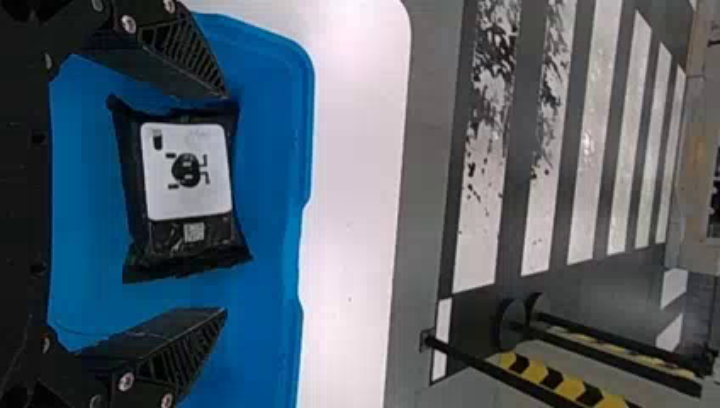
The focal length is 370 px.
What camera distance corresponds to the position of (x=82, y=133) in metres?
0.247

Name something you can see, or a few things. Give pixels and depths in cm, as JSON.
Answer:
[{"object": "packet", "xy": [185, 179], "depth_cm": 25.5}]

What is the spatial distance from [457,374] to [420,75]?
1542 mm

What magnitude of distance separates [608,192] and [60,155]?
3.900 metres

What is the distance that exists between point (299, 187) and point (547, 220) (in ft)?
8.525

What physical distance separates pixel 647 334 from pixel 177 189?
6.249m

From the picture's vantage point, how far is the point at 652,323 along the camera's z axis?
4944 millimetres

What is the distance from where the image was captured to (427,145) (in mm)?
1622

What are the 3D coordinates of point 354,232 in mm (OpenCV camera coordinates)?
(-7, 33, 417)

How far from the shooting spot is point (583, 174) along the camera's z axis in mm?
2847

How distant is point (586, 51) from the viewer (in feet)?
8.714

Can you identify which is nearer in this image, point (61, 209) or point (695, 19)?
point (61, 209)

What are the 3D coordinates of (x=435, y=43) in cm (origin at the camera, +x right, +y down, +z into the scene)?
(32.7, -69.3, 159.3)

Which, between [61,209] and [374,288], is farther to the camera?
[374,288]

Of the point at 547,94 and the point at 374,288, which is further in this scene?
the point at 547,94

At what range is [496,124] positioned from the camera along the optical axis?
1972 millimetres

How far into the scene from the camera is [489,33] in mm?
1848

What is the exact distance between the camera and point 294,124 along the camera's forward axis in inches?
10.96
